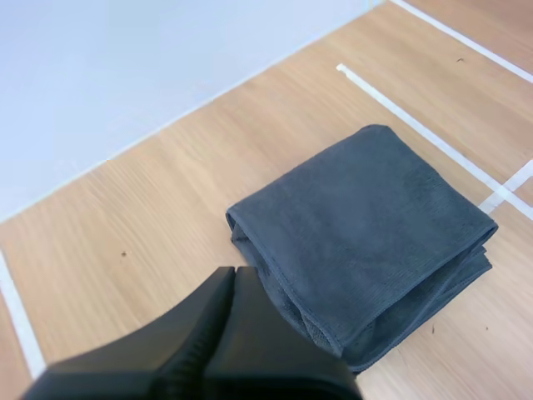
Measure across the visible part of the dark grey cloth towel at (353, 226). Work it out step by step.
Actual span ≈ 17.7 cm
Opposite edges: (303, 164), (428, 318)
Span in the image = √((428 - 303)² + (318 - 164)²) = 198 px
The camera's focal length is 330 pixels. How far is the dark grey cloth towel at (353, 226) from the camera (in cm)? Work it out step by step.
Depth = focal length · actual span / span in the image = 330 · 17.7 / 198 = 29.5 cm
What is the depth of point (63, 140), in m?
0.322
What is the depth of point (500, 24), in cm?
44.9
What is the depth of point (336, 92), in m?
0.409
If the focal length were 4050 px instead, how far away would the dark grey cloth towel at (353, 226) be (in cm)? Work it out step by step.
Depth = focal length · actual span / span in the image = 4050 · 17.7 / 198 = 362.0 cm
